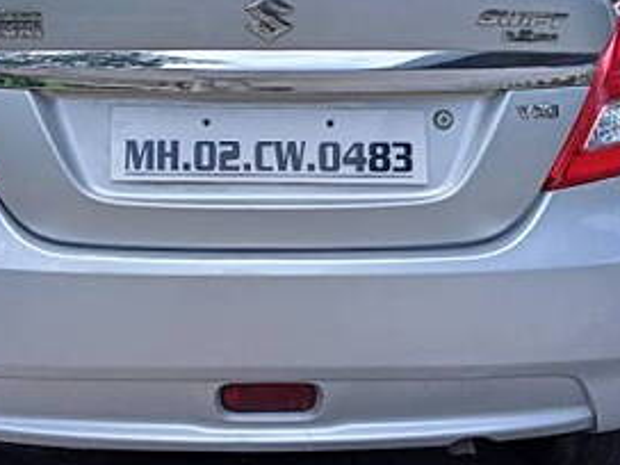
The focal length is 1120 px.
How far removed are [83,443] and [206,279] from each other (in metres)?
0.39

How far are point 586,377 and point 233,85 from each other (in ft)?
2.71

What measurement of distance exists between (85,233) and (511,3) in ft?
2.84

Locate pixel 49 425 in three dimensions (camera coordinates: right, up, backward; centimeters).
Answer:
(-47, -34, -201)

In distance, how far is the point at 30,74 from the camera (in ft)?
6.31

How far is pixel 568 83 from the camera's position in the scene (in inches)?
81.0

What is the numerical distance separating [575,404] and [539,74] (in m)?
0.61

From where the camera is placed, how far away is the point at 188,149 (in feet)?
6.41

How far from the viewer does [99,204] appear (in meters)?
1.93

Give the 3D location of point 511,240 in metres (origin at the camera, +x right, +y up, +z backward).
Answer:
(0.35, -0.01, -2.02)

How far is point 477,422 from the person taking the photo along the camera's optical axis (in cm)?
208

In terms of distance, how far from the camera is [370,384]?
2000 millimetres

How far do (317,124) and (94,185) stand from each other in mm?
407

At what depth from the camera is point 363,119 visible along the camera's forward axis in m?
1.99

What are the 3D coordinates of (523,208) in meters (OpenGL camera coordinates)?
(0.38, 0.04, -2.04)

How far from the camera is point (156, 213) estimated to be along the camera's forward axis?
1.94 meters

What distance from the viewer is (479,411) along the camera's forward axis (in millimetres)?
2074

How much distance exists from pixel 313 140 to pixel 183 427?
0.56m
